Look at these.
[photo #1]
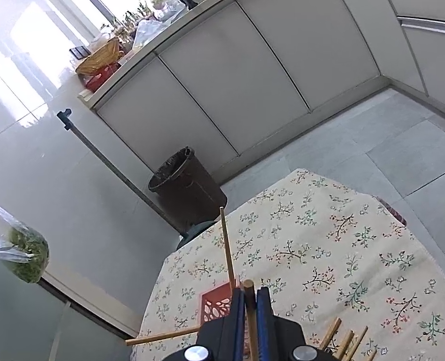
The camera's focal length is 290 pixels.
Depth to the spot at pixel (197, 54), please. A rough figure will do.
117 cm.
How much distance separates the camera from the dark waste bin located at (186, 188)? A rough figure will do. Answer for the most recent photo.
122 cm.
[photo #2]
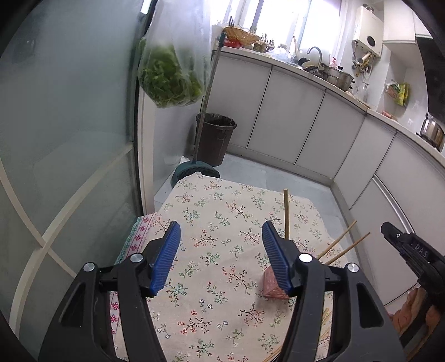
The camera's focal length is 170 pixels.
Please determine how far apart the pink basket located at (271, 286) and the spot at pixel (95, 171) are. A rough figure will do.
38 cm.
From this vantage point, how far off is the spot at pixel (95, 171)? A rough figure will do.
22 cm.
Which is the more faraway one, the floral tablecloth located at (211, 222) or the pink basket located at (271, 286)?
The floral tablecloth.
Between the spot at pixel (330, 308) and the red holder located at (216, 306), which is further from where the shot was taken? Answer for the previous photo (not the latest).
The red holder located at (216, 306).
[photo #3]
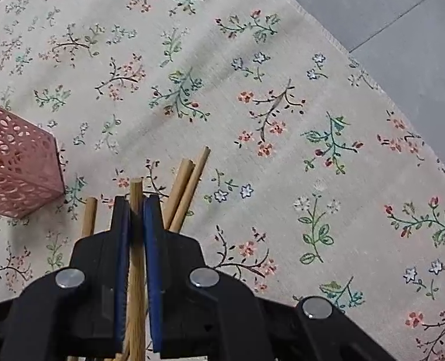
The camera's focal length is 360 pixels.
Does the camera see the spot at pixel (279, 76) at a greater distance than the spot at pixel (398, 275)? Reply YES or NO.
YES.
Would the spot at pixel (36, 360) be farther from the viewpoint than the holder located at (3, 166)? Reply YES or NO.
NO.
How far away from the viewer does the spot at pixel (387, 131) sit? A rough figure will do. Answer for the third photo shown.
23 cm.
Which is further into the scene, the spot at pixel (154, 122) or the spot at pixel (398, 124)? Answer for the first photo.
The spot at pixel (154, 122).
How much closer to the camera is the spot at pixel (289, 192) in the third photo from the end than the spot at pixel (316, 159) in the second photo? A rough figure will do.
59 cm.
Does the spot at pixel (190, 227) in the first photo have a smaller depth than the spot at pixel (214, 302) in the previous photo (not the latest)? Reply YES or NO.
NO.
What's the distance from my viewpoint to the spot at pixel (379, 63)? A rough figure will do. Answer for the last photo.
51 cm.
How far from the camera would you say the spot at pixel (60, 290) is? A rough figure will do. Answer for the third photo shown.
8 cm.
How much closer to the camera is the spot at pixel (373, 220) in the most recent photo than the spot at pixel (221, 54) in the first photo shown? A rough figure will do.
96 cm.
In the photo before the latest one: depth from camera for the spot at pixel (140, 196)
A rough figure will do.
40 cm.
